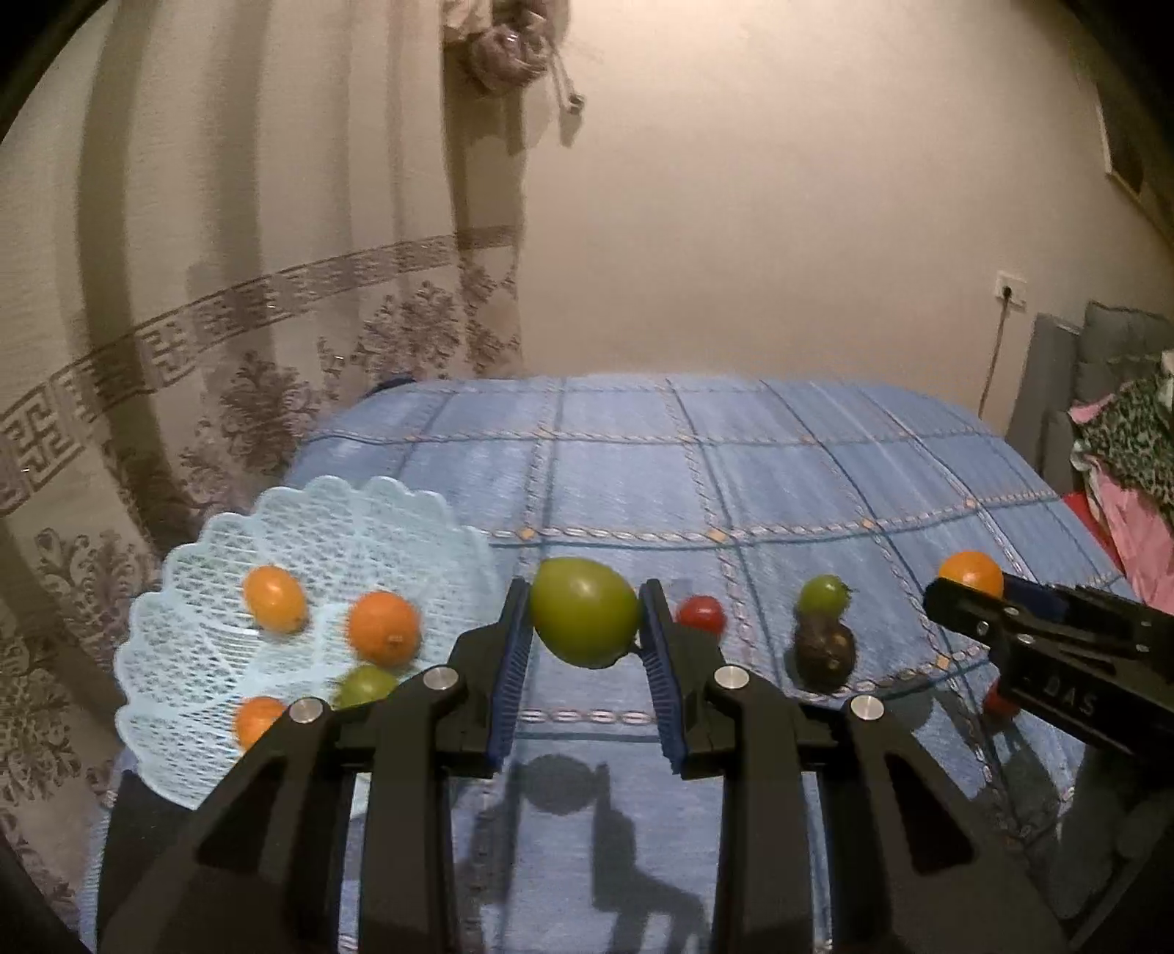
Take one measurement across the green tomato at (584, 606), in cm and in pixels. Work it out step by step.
Physical span ≈ 2.7 cm
Edges: (567, 662), (598, 562)
Apparent span = √((598 − 567)² + (662 − 562)²) = 105 px
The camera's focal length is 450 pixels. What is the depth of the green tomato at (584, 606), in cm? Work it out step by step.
Distance = focal length × physical span / apparent span = 450 × 2.7 / 105 = 11.6 cm
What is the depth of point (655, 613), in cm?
10.2
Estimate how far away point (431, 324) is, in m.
0.666
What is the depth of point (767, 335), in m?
1.058
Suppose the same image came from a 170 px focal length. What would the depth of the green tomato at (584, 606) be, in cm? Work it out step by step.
Distance = focal length × physical span / apparent span = 170 × 2.7 / 105 = 4.4 cm
